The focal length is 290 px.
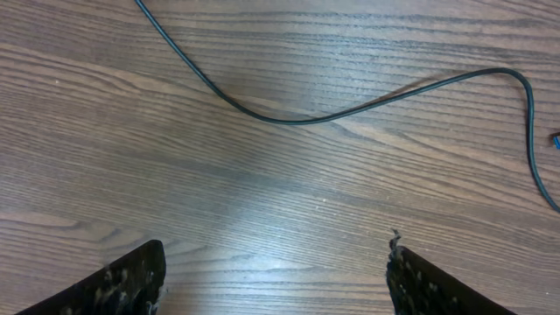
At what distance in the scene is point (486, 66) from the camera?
0.839 ft

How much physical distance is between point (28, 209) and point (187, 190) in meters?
0.17

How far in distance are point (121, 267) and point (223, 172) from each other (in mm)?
211

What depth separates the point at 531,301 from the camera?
32.7cm

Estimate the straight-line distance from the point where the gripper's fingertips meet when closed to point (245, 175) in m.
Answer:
0.19

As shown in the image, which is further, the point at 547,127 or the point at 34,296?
the point at 34,296

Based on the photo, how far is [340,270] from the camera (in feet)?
1.03

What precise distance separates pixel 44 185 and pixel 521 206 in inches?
19.35

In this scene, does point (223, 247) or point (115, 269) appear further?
point (223, 247)

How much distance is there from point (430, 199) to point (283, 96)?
0.600 ft

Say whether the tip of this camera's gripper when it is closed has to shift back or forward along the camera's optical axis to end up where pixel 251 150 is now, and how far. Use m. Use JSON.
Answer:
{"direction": "forward", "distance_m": 0.180}

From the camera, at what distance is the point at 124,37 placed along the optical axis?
24.7 cm

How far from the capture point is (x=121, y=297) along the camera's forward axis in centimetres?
7.1

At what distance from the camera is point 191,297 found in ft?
1.06

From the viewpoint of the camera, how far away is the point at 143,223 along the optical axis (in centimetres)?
29.6

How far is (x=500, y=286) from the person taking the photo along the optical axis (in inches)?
12.64

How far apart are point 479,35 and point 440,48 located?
1.36 inches

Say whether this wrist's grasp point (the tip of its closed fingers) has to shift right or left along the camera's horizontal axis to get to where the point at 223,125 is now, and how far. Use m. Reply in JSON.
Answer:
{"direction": "left", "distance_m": 0.054}

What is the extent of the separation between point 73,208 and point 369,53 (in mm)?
330

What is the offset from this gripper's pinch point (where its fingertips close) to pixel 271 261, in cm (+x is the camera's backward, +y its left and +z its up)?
(-21.4, 1.0, -7.9)

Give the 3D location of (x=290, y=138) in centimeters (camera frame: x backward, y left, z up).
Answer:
(-27.3, -0.9, 1.8)

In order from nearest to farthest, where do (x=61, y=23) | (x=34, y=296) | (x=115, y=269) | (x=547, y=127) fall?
(x=115, y=269), (x=61, y=23), (x=547, y=127), (x=34, y=296)

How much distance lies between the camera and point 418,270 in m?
0.08

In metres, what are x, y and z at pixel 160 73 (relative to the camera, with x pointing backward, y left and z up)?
(-0.256, 0.109, 0.075)

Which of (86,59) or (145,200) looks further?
(145,200)

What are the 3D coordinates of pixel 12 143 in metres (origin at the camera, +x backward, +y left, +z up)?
(-0.272, 0.260, 0.013)

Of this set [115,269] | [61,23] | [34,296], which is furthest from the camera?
[34,296]
